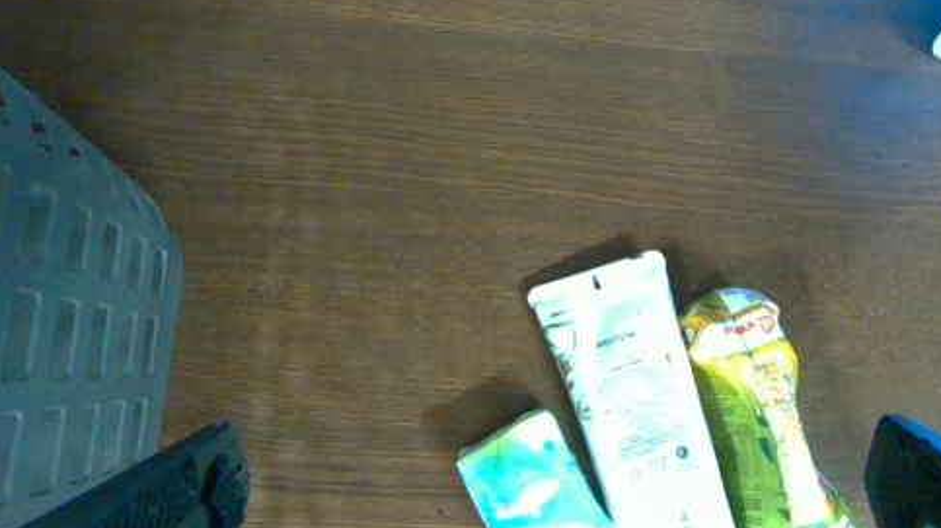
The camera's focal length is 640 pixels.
What lateral offset do the fingertips have to make up to be aligned with the grey basket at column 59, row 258 (centimeters)?
17.2 centimeters to the left.
Figure out if the end effector must move up or down in its own image frame to point at the small teal packet.
Down.
how far ahead of the gripper tips is the grey basket along its axis
Use centimeters.
11.7 centimeters.
L/R offset to the small teal packet from the tips (centimeters)?
0.8 centimeters to the left.
Forward distance along the gripper's axis, fingertips to the small teal packet (centimeters)?
14.2 centimeters.
